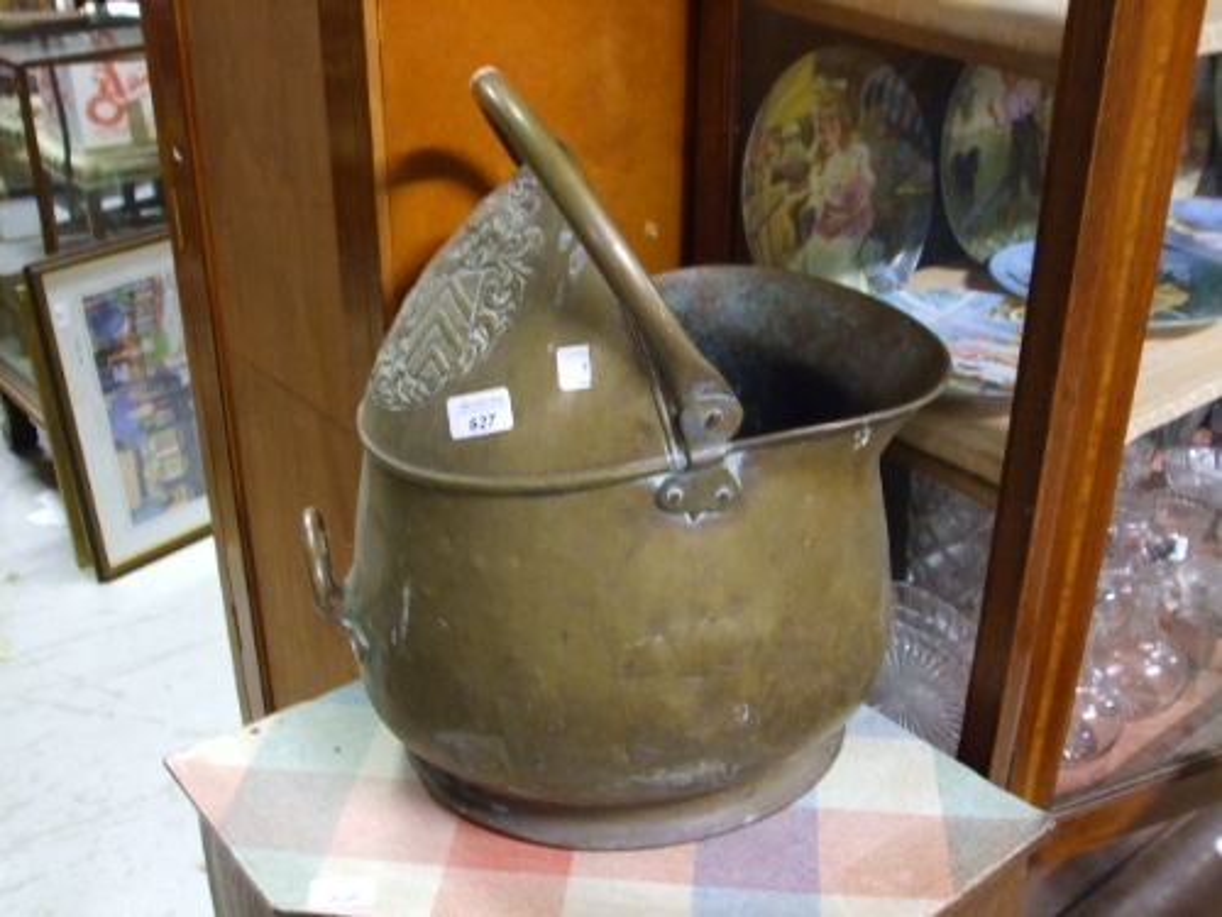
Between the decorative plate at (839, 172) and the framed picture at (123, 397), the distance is 1.61 metres.
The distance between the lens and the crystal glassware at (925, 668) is 1.76 metres.
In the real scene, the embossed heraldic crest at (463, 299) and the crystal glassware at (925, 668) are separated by 0.58 metres, point to point.
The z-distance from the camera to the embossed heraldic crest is 1.40 metres.
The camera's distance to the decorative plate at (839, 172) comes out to 1.76 metres.
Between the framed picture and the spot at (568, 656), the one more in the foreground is the spot at (568, 656).
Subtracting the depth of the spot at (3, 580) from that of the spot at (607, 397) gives -1.74 metres.
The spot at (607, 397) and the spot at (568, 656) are 0.17 metres apart.
